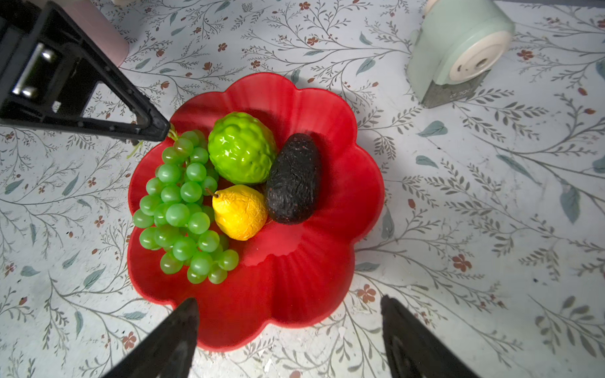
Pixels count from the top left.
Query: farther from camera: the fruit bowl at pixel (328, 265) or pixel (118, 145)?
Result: pixel (118, 145)
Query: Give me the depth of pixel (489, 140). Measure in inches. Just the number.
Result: 9.7
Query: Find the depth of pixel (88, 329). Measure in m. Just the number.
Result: 0.236
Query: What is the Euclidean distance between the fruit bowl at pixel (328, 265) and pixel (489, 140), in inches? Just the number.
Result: 8.4
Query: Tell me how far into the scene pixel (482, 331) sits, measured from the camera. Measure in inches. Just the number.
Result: 7.7
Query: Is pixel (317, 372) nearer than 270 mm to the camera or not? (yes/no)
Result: Yes.
